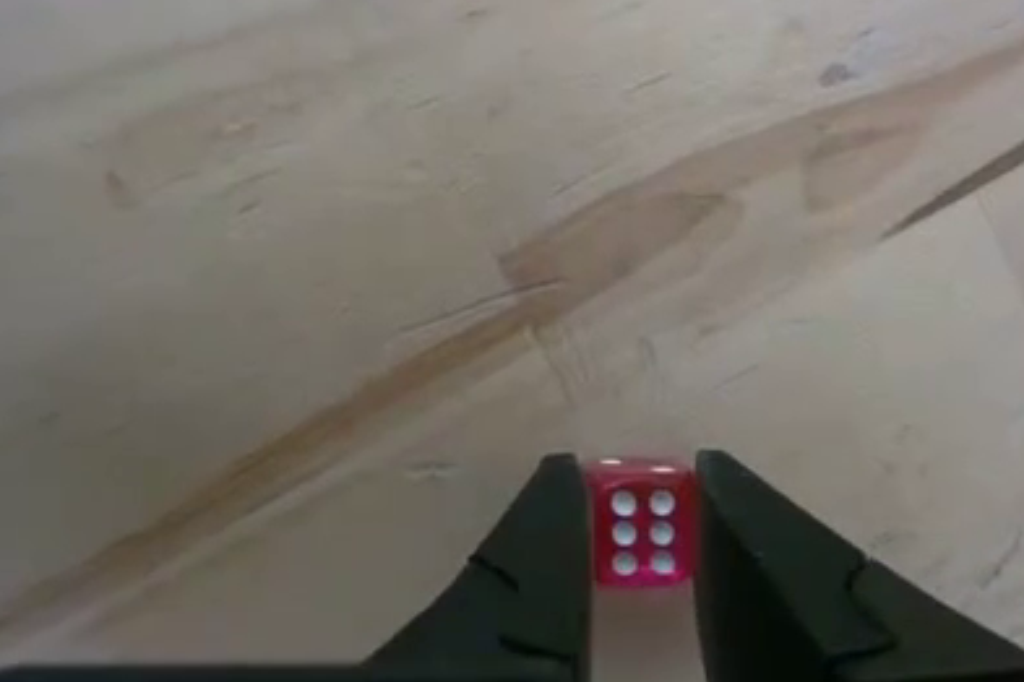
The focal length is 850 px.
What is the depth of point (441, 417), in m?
0.109
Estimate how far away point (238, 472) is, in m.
0.106
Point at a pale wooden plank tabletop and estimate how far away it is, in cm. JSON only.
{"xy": [251, 204], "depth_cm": 10.6}
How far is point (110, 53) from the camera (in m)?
0.104
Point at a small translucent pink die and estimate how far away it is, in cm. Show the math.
Location: (639, 529)
Opposite edges: (642, 459), (642, 586)
Span in pixels = 586 − 459 = 127 px
Real span ≈ 1.6 cm
Depth = focal length × real span ÷ span in pixels = 850 × 1.6 ÷ 127 = 10.7 cm
